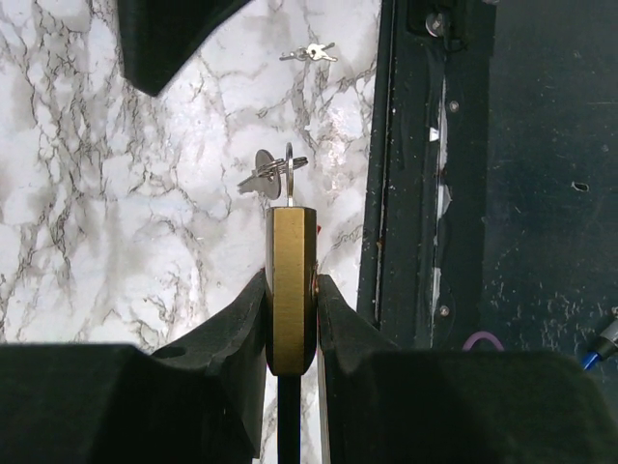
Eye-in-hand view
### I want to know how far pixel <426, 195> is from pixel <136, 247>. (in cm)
32.0 cm

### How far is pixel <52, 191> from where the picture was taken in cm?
36.5 cm

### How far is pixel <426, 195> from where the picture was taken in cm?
43.9 cm

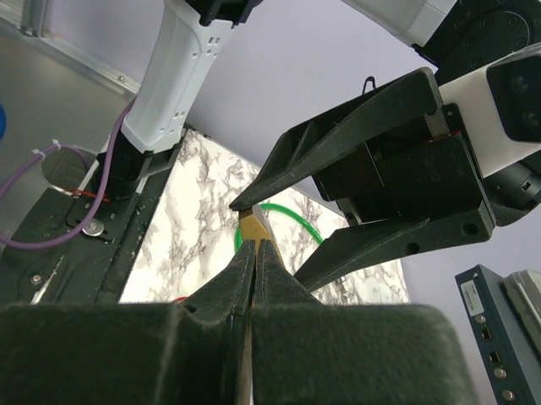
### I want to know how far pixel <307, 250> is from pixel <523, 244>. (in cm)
48.3 cm

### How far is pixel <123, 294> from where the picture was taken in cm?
46.8 cm

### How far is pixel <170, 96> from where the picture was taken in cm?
38.4 cm

